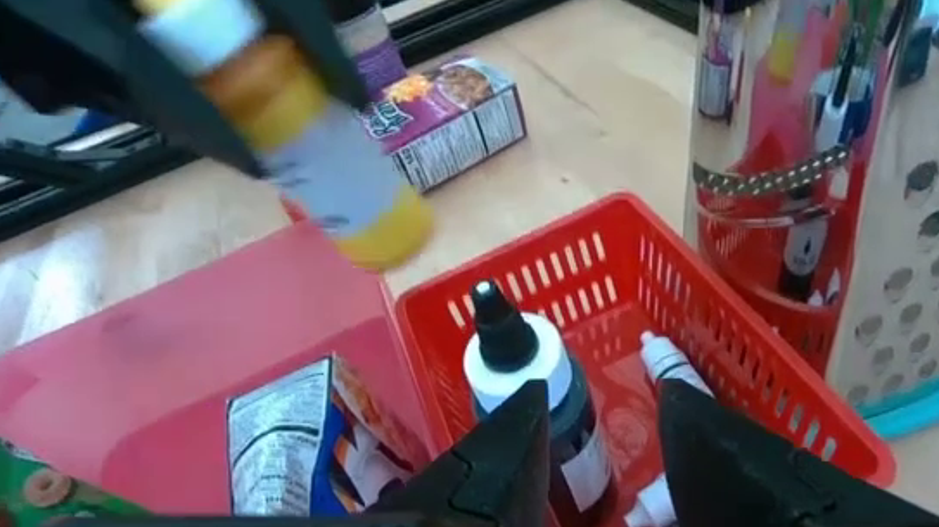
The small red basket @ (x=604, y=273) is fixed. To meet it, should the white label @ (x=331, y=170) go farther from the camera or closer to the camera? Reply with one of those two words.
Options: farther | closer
farther
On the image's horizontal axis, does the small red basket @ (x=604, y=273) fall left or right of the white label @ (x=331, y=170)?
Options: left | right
right
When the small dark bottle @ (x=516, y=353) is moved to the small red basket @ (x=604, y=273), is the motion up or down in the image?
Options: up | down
up
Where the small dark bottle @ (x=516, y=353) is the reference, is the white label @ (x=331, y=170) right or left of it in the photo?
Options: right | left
left
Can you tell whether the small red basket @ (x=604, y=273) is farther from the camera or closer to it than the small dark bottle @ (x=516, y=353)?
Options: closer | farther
farther
